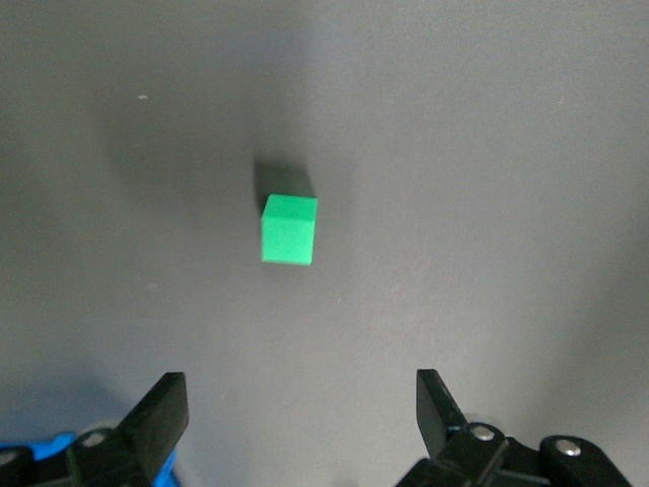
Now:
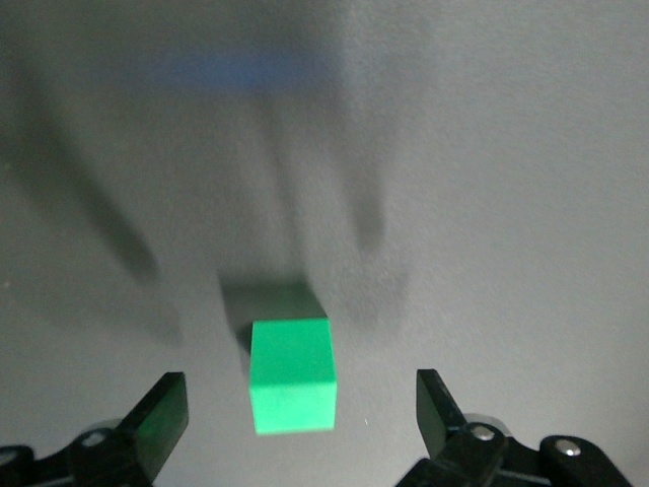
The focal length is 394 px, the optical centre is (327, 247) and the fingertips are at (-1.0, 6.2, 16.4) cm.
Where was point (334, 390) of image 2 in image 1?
[312, 229]
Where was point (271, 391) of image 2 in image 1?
[275, 222]
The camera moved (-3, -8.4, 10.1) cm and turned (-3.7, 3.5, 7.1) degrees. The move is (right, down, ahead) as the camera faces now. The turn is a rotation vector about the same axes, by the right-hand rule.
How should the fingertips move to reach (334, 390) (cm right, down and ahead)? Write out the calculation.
In image 1: (312, 229)
Lens distortion: small
Corrected for the turn = (312, 229) rotated by (3.7, -3.5, -7.1) degrees = (284, 207)
Parallax in y = 207 − 390 = -183 px
Pixels from centre = 207 − 247 = -40 px
Depth = (focal length × move down − pixels from centre × move ahead) / parallax = (394 × (-8.4) − (-40) × 10.1) / (-183) = (-3309.6 − (-404)) / (-183) = -2905.6 / (-183) = 15.9 cm
Right of the camera = (x − centre x) × depth / focal length = (334 − 327) × 15.9 / 394 = 0.3 cm
Down from the camera = (y − centre y) × depth / focal length = (390 − 247) × 15.9 / 394 = 5.8 cm
Offset = (right, down, depth) − fingertips = (0.3, 5.8, 15.9) − (-1.0, 6.2, 16.4) = (1.3, -0.4, -0.5) cm
Between the fingers? yes
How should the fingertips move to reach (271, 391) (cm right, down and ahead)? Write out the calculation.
In image 1: (275, 222)
Lens distortion: small
Corrected for the turn = (275, 222) rotated by (3.7, -3.5, -7.1) degrees = (246, 204)
Parallax in y = 204 − 391 = -187 px
Pixels from centre = 204 − 247 = -43 px
Depth = (focal length × move down − pixels from centre × move ahead) / parallax = (394 × (-8.4) − (-43) × 10.1) / (-187) = (-3309.6 − (-434.3)) / (-187) = -2875.3 / (-187) = 15.4 cm
Right of the camera = (x − centre x) × depth / focal length = (271 − 327) × 15.4 / 394 = -2.2 cm
Down from the camera = (y − centre y) × depth / focal length = (391 − 247) × 15.4 / 394 = 5.6 cm
Offset = (right, down, depth) − fingertips = (-2.2, 5.6, 15.4) − (-1.0, 6.2, 16.4) = (-1.2, -0.6, -1.0) cm
Between the fingers? yes
